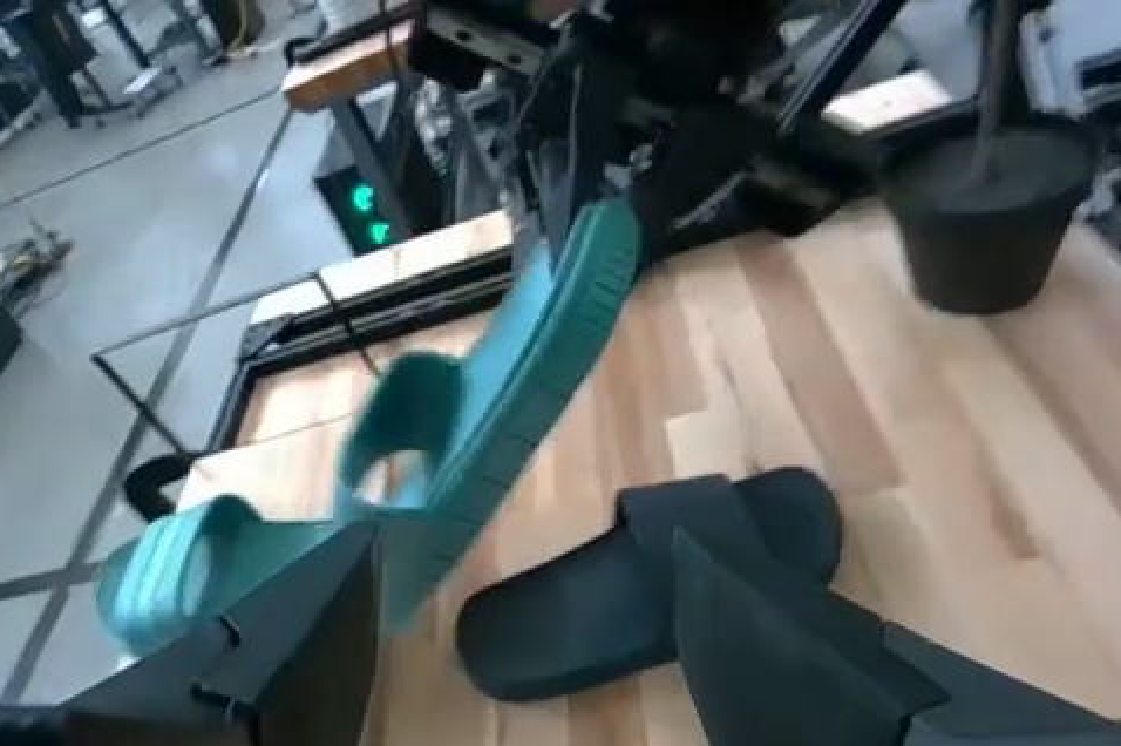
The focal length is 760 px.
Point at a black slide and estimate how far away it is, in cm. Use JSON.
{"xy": [561, 629], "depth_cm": 45.3}
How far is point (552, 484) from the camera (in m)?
0.570
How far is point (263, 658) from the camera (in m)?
0.066
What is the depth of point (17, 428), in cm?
306.9
